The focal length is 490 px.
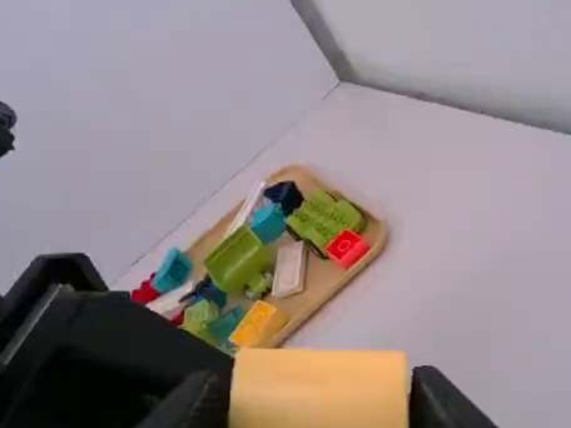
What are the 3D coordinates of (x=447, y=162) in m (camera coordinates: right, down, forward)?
(0.172, -0.055, 0.512)

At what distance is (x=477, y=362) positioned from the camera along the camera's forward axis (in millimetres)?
335

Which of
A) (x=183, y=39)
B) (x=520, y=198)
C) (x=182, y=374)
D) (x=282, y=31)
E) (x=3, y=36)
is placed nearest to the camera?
(x=182, y=374)

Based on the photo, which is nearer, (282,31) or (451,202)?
(451,202)

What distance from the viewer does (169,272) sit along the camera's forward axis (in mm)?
628

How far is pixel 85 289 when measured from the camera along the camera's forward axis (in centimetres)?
14.8

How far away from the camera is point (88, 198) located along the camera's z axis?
726 mm

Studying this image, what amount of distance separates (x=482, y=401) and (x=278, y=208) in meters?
0.328

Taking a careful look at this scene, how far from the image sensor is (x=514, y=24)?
435 millimetres

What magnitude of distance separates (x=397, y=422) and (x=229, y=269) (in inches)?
17.76

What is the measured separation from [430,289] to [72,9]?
1.851 feet

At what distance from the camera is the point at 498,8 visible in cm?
43.8

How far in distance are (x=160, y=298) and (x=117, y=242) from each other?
0.173 meters

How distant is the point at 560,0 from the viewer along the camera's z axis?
1.233 ft

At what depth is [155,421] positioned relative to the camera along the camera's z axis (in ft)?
0.237

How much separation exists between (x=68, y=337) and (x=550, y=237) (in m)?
0.363

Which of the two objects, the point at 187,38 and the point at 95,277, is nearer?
the point at 95,277

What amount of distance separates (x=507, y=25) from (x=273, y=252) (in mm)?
334

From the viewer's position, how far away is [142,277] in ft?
2.418

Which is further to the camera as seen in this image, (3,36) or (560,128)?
(3,36)

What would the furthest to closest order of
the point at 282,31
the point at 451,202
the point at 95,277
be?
1. the point at 282,31
2. the point at 451,202
3. the point at 95,277

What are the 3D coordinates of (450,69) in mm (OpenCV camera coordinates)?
(196, -172, 573)

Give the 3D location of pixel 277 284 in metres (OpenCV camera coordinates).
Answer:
(-0.008, 0.072, 0.505)
